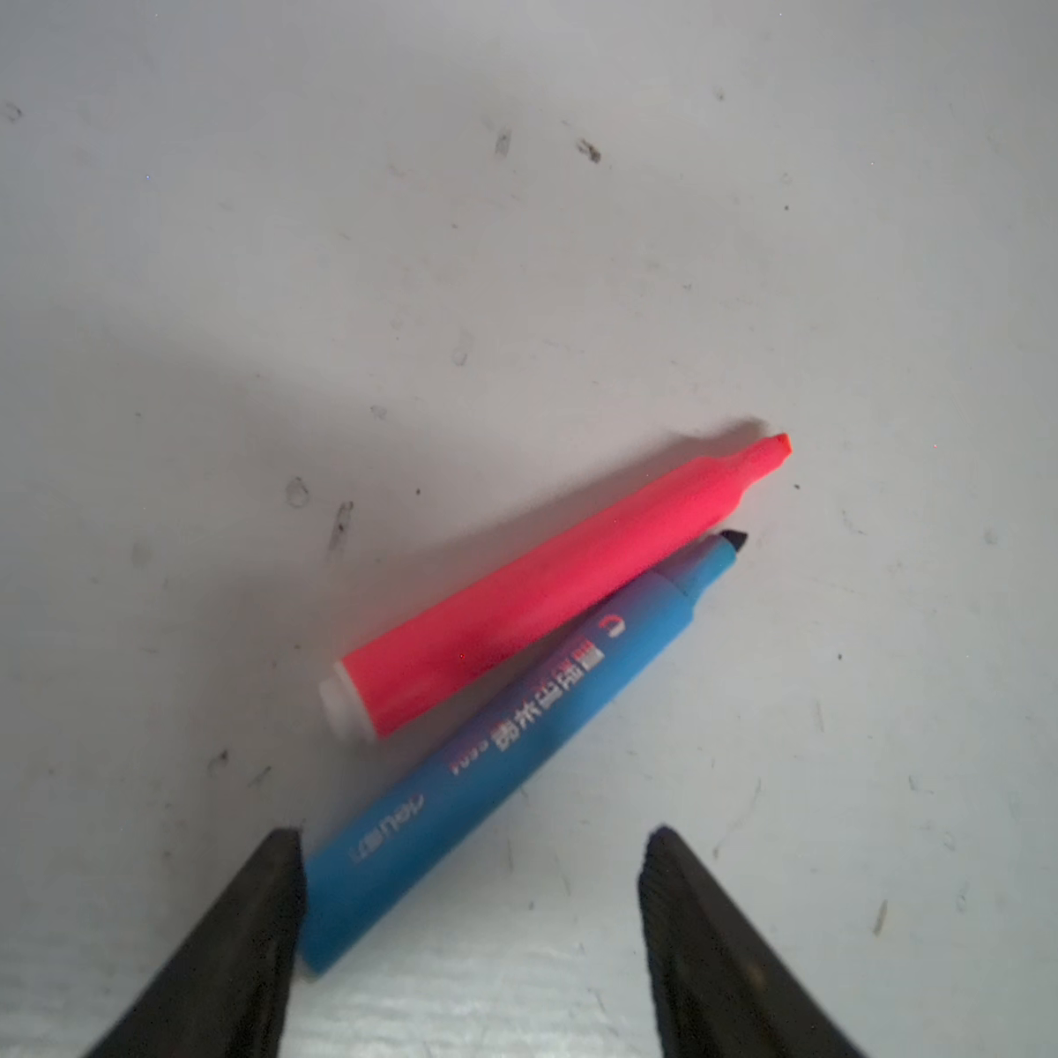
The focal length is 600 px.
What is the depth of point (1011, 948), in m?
0.157
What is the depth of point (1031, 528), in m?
0.181
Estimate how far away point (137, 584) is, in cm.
10.6
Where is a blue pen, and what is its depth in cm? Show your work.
Location: (362, 872)
Edge pixels: (485, 707), (540, 765)
Apparent span = √((540 - 485)² + (765 - 707)²) = 80 px
Real span ≈ 1.4 cm
Depth = focal length × real span / apparent span = 600 × 1.4 / 80 = 10.5 cm
